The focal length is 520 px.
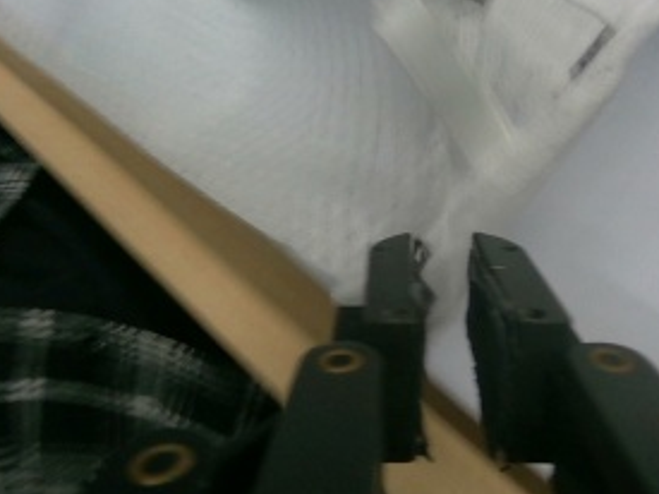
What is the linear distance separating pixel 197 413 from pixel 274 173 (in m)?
0.120

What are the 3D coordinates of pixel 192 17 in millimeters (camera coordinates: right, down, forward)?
(-55, -94, 223)

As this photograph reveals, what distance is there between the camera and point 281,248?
0.624 ft

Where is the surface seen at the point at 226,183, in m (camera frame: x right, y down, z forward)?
(-0.038, -0.024, 0.203)

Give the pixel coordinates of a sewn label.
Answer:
(542,22)

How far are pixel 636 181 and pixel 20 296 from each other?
0.867ft

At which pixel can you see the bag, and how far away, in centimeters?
(298, 116), 20.0 centimeters

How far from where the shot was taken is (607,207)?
6.52 inches

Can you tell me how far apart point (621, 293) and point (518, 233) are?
38 mm

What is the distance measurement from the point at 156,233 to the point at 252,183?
0.139ft

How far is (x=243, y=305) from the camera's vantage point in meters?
0.191

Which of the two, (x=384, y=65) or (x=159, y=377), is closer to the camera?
(x=384, y=65)

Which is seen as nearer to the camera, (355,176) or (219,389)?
(355,176)

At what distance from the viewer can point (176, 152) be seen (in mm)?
212

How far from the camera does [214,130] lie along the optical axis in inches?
8.22

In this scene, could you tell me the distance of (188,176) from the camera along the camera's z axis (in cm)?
20.8

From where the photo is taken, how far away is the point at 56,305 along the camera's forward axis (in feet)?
0.846

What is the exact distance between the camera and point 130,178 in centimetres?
21.7
